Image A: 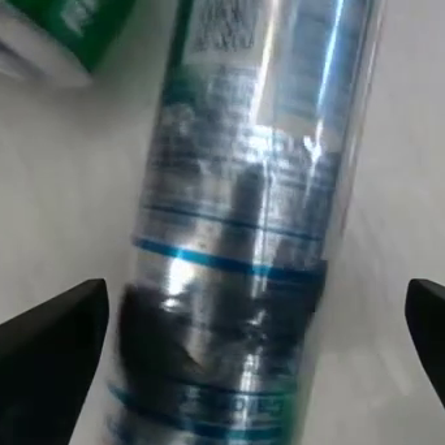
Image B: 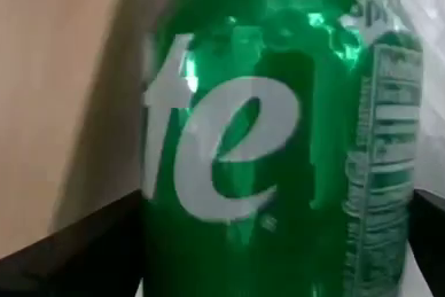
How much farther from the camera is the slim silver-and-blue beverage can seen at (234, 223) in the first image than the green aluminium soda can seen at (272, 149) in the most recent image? 2.1 cm
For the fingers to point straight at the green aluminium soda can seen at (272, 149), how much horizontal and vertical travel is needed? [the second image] left: 0.6 cm; up: 3.1 cm
